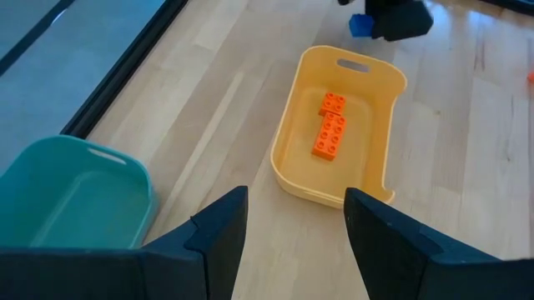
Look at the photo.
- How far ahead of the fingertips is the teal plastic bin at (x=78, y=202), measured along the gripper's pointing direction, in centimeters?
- Still 20.3 centimeters.
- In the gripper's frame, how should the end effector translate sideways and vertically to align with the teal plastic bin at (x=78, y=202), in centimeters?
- Go 25.5 centimeters left and 12.2 centimeters down.
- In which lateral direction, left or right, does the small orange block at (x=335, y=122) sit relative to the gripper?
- Easy: right.
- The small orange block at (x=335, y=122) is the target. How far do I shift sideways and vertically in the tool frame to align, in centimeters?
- It's 8.5 centimeters right and 3.8 centimeters down.
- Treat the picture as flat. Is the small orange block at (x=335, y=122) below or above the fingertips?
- The small orange block at (x=335, y=122) appears above the fingertips in the picture.
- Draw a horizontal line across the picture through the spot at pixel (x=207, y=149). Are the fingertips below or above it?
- The fingertips appear below the spot at pixel (x=207, y=149) in the picture.
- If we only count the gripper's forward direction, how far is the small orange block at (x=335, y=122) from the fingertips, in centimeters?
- 29.3 centimeters forward.
